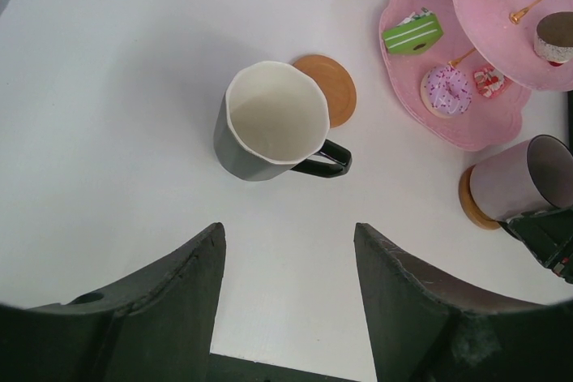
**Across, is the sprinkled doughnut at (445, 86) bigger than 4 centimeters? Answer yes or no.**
yes

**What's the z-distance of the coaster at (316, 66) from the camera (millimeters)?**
410 millimeters

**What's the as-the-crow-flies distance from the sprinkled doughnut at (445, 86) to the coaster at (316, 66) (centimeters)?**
16.5 centimeters

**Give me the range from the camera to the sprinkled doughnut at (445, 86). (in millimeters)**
433 millimeters

